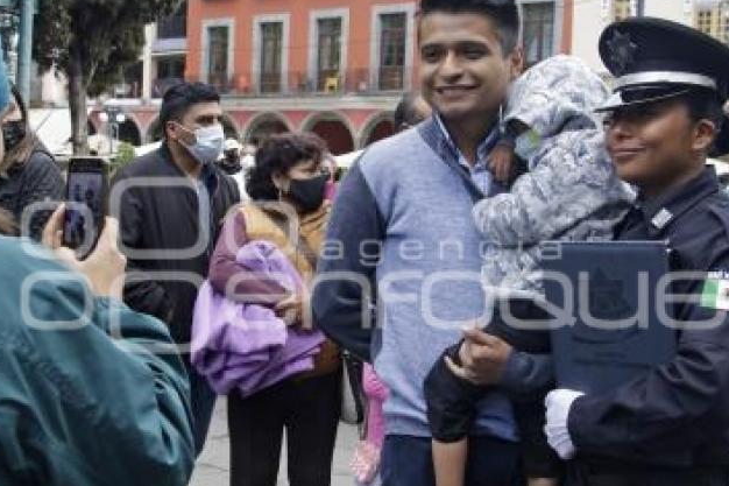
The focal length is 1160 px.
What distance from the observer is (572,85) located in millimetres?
2760

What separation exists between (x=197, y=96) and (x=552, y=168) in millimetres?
2670

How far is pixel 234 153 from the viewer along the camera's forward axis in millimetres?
14986

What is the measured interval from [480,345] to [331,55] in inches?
1498

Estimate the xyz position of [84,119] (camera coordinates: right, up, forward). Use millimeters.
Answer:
(-6358, 2802, 26410)

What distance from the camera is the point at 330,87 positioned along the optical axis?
1547 inches

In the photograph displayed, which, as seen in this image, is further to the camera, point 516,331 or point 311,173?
point 311,173

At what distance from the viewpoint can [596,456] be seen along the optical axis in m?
2.39

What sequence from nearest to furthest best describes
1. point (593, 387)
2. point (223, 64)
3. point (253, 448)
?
point (593, 387)
point (253, 448)
point (223, 64)

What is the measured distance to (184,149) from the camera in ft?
16.1

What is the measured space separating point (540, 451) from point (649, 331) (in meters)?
0.43

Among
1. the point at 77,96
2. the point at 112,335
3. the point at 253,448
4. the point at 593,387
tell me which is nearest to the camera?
the point at 112,335

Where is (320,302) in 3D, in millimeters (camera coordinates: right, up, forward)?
(-113, -154, 3018)

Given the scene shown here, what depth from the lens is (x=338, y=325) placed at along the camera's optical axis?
299 cm

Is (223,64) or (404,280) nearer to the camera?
(404,280)

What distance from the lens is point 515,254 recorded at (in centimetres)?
266

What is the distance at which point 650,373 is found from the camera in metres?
2.31

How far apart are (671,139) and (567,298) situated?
404 mm

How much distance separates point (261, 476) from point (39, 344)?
315 centimetres

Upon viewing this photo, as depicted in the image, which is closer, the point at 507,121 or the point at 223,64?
the point at 507,121

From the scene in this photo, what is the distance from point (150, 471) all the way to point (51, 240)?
556mm

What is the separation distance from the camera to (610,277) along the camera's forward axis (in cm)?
235

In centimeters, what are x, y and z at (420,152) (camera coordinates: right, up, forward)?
(14, 22, 287)
